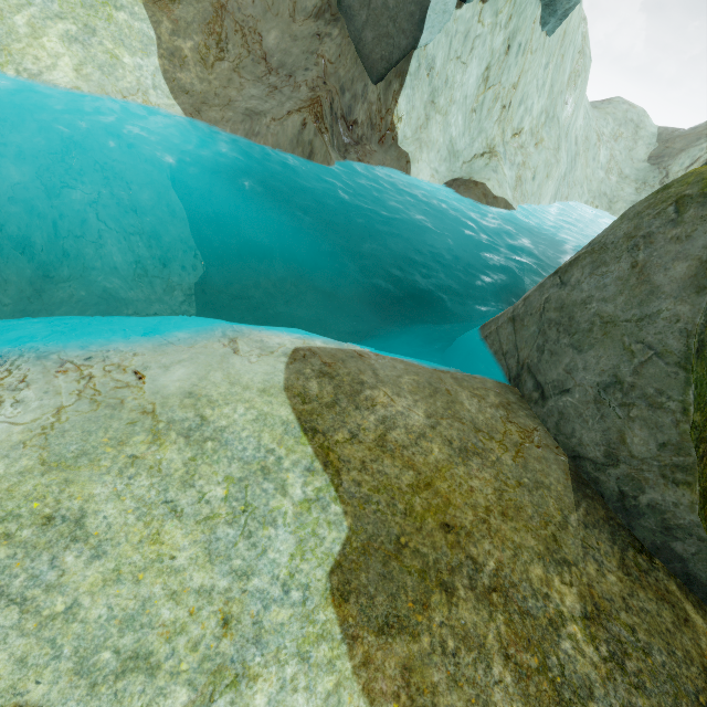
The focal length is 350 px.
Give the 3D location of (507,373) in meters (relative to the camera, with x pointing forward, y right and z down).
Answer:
(8.47, 3.69, 0.49)

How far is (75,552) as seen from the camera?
354 cm

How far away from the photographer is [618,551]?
222 inches

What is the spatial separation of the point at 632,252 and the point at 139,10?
19.3 meters

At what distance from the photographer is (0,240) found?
11.1 metres

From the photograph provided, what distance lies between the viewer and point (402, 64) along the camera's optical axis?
1689 centimetres

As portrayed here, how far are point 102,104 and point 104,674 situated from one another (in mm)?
16737

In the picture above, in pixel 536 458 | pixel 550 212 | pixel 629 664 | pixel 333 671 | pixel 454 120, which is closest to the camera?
pixel 333 671

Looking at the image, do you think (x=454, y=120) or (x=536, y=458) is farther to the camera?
(x=454, y=120)

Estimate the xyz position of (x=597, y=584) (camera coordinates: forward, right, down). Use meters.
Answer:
(5.11, 3.52, 3.35)

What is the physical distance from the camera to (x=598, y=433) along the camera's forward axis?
6.36 m

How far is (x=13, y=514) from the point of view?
11.8ft

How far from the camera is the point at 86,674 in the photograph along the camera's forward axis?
3.01 metres

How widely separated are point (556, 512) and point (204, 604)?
531 centimetres

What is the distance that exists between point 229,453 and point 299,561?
163cm

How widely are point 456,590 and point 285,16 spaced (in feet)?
71.0

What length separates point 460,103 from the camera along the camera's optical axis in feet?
61.3

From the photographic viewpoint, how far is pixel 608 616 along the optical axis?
15.8ft

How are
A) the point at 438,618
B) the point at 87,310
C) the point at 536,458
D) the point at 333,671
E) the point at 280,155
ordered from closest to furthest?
the point at 333,671 → the point at 438,618 → the point at 536,458 → the point at 87,310 → the point at 280,155

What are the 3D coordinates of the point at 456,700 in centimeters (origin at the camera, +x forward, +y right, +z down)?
(368, 107, 361)

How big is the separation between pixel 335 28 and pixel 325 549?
20073mm

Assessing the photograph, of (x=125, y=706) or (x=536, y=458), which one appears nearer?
(x=125, y=706)

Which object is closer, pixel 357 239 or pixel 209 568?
pixel 209 568
